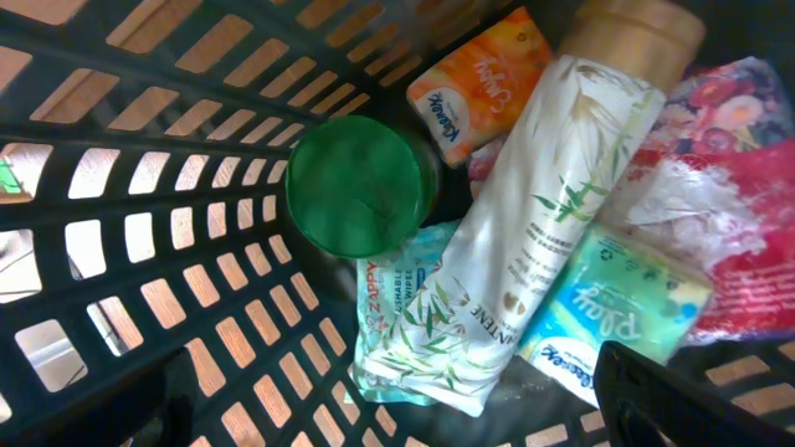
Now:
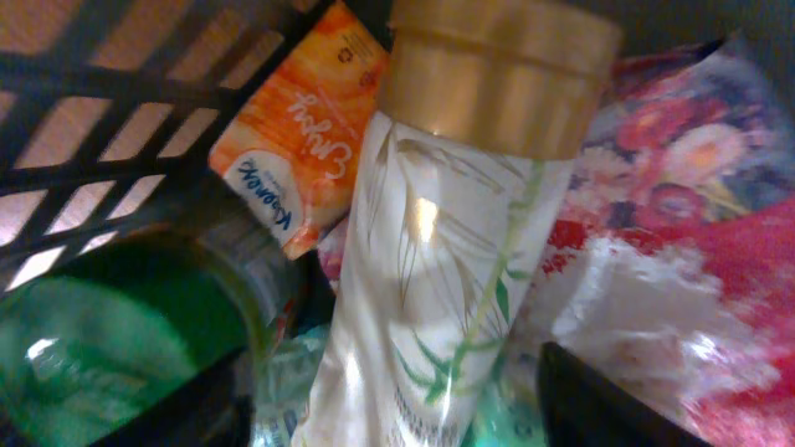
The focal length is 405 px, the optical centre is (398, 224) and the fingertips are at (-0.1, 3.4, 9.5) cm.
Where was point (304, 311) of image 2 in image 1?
[435, 211]
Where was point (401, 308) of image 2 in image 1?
[554, 163]
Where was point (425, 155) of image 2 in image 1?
[594, 73]
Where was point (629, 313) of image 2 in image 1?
[679, 202]
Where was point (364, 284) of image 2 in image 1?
[518, 163]
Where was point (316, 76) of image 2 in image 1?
[499, 46]
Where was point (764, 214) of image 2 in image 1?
[769, 149]
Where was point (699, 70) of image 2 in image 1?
[742, 63]
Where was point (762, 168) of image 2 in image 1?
[771, 122]
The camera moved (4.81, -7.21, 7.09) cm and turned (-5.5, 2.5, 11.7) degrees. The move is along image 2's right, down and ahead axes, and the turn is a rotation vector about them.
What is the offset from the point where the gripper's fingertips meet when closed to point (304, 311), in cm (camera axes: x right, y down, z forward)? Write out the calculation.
Match in image 1: (435, 211)
Lens distortion: small
Without the rotation = (435, 211) rotated by (5.5, -2.5, -11.7) degrees = (410, 167)
Disparity in y = 167 - 311 = -144 px
Pixels from centre = 167 - 224 = -57 px
Depth = (focal length * move down - pixels from centre * move ahead) / disparity = (405 * (-7.21) - (-57) * 7.09) / (-144) = (-2920.05 - (-404.13)) / (-144) = -2515.92 / (-144) = 17.5 cm
Right of the camera = (x - centre x) * depth / focal length = (304 - 398) * 17.5 / 405 = -4.1 cm
Down from the camera = (y - centre y) * depth / focal length = (311 - 224) * 17.5 / 405 = 3.8 cm
Offset = (right, down, depth) - fingertips = (-4.1, 3.8, 17.5) - (-0.1, 3.4, 9.5) = (-4.0, 0.4, 8.0) cm
Is that point where the fingertips would close? no
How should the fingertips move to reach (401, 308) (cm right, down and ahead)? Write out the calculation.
Match in image 1: (554, 163)
Lens distortion: small
Without the rotation = (554, 163) rotated by (5.5, -2.5, -11.7) degrees = (518, 95)
Disparity in y = 95 - 308 = -213 px
Pixels from centre = 95 - 224 = -129 px
Depth = (focal length * move down - pixels from centre * move ahead) / disparity = (405 * (-7.21) - (-129) * 7.09) / (-213) = (-2920.05 - (-914.61)) / (-213) = -2005.44 / (-213) = 9.4 cm
Right of the camera = (x - centre x) * depth / focal length = (401 - 398) * 9.4 / 405 = 0.1 cm
Down from the camera = (y - centre y) * depth / focal length = (308 - 224) * 9.4 / 405 = 1.9 cm
Offset = (right, down, depth) - fingertips = (0.1, 1.9, 9.4) - (-0.1, 3.4, 9.5) = (0.2, -1.5, -0.1) cm
Is that point where the fingertips would close? maybe
